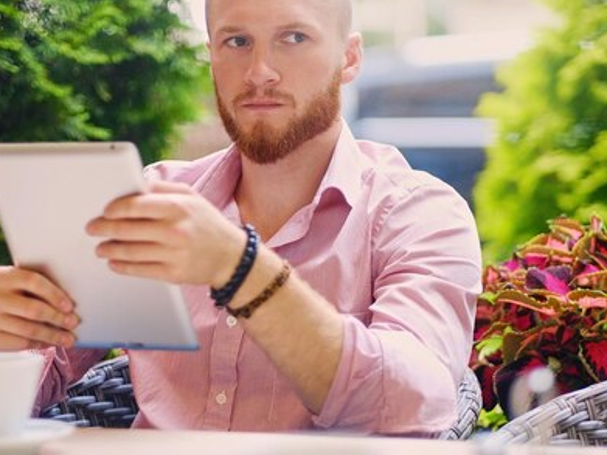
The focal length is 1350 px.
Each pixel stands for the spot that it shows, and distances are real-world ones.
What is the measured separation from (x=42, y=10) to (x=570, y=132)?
1.59 meters

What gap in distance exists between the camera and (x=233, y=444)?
1413 millimetres

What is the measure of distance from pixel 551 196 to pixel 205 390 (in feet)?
6.90

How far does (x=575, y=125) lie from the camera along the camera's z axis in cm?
387

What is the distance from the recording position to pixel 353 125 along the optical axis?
5.49 metres

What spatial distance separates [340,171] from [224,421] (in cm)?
42

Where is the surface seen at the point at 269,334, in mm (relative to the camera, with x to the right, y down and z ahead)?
(-41, 129, 1638)

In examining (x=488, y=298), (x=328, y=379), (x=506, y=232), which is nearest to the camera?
(x=328, y=379)

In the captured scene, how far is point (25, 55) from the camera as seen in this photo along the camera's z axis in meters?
3.87

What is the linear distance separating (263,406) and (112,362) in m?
0.30

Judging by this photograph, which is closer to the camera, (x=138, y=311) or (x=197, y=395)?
(x=138, y=311)

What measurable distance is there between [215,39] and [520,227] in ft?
6.50

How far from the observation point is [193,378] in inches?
78.6

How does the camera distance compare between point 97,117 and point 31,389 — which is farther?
point 97,117

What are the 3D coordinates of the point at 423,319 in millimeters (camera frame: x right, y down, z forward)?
(160, 122, 1817)

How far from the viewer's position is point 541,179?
389 cm

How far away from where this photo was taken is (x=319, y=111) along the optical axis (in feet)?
6.86

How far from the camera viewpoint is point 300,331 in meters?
1.65

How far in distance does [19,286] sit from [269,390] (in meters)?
0.47

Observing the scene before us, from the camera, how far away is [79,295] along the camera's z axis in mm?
1598

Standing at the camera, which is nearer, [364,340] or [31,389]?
[31,389]

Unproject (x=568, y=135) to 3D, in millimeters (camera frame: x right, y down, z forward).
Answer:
(753, -260, 3865)

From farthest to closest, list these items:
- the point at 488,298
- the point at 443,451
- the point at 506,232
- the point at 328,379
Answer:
the point at 506,232, the point at 488,298, the point at 328,379, the point at 443,451
